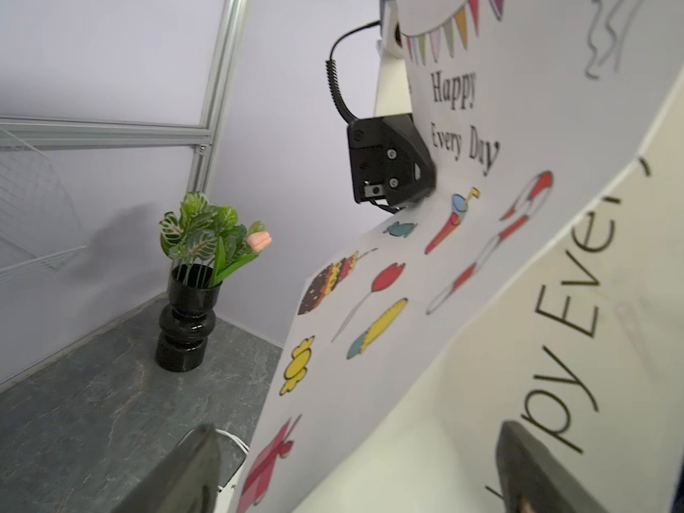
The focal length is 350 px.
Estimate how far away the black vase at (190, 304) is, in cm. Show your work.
True span ≈ 19.9 cm
Endpoints: (174, 371), (201, 265)
Span in pixels = √((201 - 174)² + (371 - 265)²) = 109 px
Distance from the camera = focal length · true span / span in pixels = 350 · 19.9 / 109 = 63.9 cm
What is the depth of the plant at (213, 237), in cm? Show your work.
True span ≈ 14.8 cm
Endpoints: (180, 211), (246, 264)
Span in pixels = √((246 - 180)² + (264 - 211)²) = 85 px
Distance from the camera = focal length · true span / span in pixels = 350 · 14.8 / 85 = 60.9 cm
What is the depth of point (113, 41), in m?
0.54
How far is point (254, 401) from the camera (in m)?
0.69
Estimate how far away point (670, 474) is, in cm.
8.9
